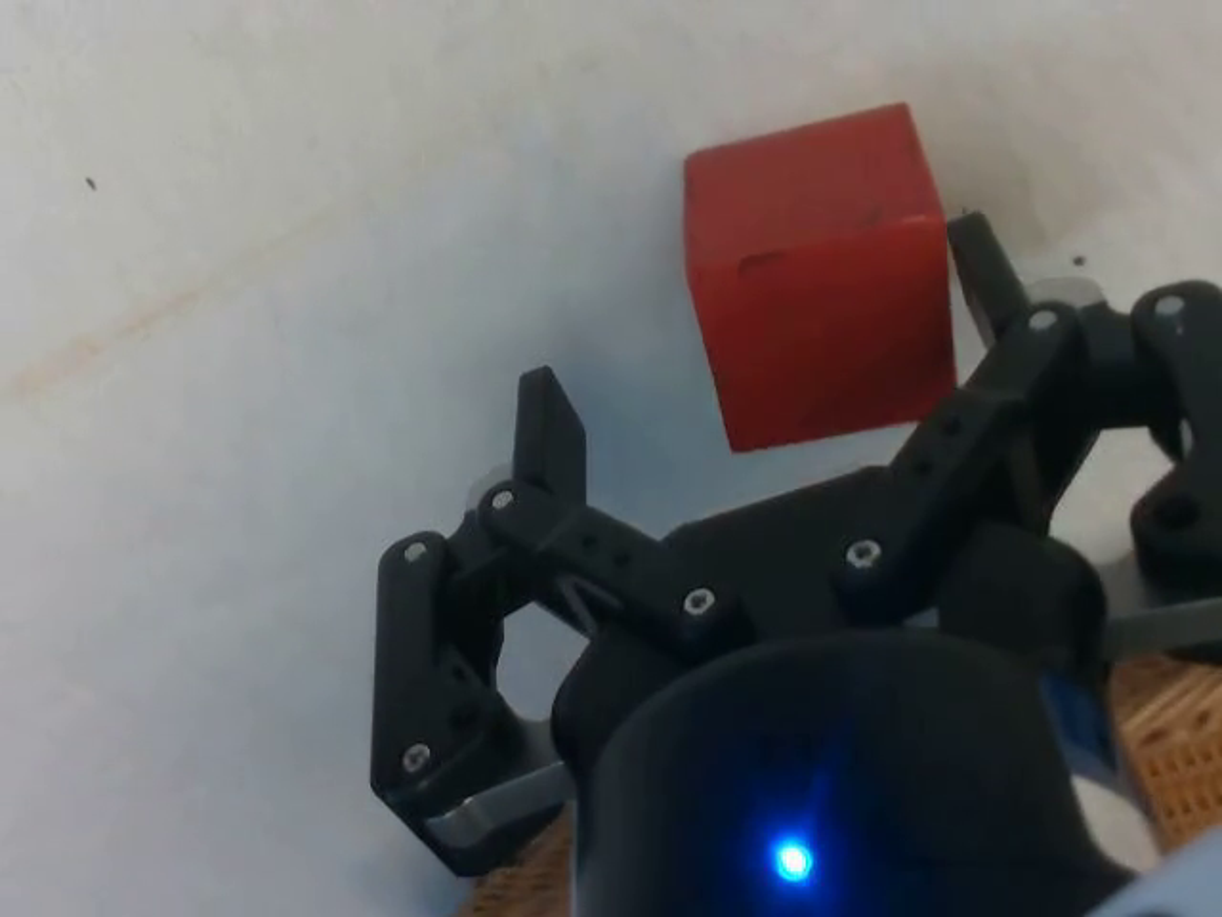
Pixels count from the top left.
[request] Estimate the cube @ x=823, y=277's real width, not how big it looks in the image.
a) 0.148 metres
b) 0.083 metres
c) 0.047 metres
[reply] c) 0.047 metres
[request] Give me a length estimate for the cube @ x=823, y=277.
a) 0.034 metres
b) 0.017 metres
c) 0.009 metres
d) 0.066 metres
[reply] d) 0.066 metres
